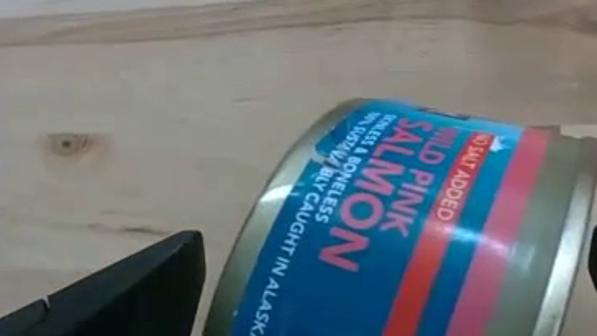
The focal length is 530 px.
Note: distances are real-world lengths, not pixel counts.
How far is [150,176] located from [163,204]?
1.0cm

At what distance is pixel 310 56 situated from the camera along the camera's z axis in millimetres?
166

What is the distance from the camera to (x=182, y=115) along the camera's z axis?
176 mm

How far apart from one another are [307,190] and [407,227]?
0.62 inches

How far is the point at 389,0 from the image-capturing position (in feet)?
0.532

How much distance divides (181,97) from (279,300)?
0.388 feet

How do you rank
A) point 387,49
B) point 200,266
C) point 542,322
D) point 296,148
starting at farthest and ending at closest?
1. point 387,49
2. point 200,266
3. point 296,148
4. point 542,322

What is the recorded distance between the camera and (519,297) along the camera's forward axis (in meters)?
0.061

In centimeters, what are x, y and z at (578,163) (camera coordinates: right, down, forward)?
(4.0, -0.1, 7.2)

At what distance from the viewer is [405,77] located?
156 mm

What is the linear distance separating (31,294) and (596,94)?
0.181m

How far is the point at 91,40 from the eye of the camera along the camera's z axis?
0.192 meters

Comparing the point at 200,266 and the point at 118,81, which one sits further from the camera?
the point at 118,81

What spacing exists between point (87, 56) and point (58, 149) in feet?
0.110

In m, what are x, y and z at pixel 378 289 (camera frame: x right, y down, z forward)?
(0.010, 0.015, 0.067)

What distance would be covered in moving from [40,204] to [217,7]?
0.285ft

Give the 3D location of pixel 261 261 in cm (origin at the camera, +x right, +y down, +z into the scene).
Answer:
(-0.5, 1.3, 7.5)

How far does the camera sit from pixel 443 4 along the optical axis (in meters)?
0.157

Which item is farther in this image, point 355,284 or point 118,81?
point 118,81

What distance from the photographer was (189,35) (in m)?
0.181

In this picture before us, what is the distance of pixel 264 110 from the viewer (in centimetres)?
16.7

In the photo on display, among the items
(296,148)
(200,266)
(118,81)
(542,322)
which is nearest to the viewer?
(542,322)
